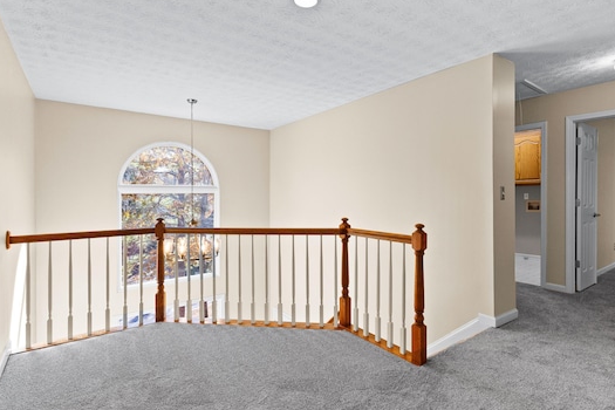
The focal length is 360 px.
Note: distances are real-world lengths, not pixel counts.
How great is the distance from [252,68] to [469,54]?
6.27 ft

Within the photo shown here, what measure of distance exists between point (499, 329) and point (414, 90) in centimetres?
240

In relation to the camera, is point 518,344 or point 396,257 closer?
point 518,344

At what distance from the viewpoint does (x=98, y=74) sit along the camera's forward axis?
11.6 feet

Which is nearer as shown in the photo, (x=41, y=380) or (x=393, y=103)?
(x=41, y=380)

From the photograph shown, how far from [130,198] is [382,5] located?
14.5ft

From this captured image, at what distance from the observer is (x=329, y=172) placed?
504 centimetres

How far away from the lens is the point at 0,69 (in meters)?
2.49

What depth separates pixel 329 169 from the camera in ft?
16.5

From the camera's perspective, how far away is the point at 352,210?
468 cm

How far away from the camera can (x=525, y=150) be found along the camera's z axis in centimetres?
484

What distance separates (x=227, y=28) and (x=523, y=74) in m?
2.81

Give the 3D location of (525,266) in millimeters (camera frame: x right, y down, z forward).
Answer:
(3284, 923, 5291)

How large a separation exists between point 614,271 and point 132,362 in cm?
613

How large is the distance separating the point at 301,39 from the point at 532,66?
2171mm

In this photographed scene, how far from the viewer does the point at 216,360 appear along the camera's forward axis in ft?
8.29

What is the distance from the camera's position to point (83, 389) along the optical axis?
86.7 inches

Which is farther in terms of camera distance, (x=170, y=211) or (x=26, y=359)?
(x=170, y=211)

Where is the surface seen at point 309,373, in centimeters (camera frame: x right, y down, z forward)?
(2, 107, 231)

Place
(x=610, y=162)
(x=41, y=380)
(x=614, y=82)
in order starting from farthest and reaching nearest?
(x=610, y=162)
(x=614, y=82)
(x=41, y=380)

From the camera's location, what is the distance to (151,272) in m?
5.44

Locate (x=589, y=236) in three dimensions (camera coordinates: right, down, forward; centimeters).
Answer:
(345, 38, 425)

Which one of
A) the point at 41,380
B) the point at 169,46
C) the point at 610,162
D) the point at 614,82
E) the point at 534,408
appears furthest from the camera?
the point at 610,162
